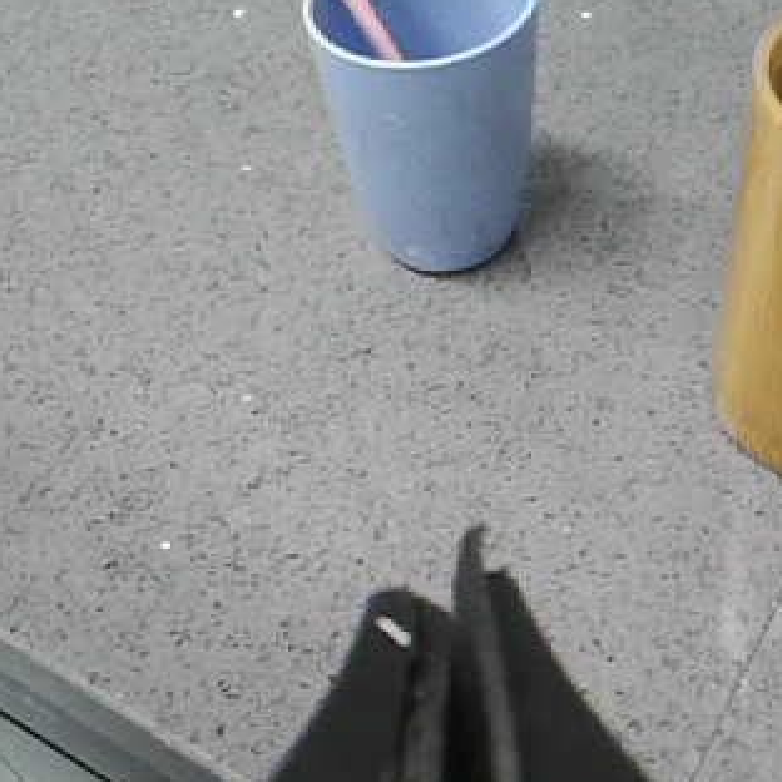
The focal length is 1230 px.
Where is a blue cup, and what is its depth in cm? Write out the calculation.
Position in the image: (434, 126)
Edges: (329, 102), (532, 102)
Apparent size = 532 - 329 = 203 px
Actual size ≈ 6.9 cm
Depth = focal length × actual size / apparent size = 1230 × 6.9 / 203 = 41.8 cm
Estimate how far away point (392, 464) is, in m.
0.415
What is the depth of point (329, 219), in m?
0.501
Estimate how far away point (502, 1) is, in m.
0.435
